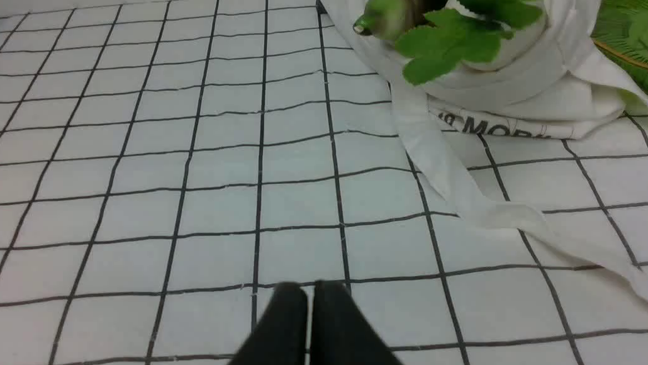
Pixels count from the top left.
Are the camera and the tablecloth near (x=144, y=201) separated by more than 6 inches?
yes
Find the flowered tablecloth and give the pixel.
The camera can't see the flowered tablecloth from here.
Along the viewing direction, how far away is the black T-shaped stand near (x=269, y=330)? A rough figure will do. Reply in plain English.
I can't tell, because I don't see any black T-shaped stand.
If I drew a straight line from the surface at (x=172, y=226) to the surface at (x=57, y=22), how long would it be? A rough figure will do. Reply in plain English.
The distance separating the surface at (x=172, y=226) and the surface at (x=57, y=22) is roughly 12 inches.
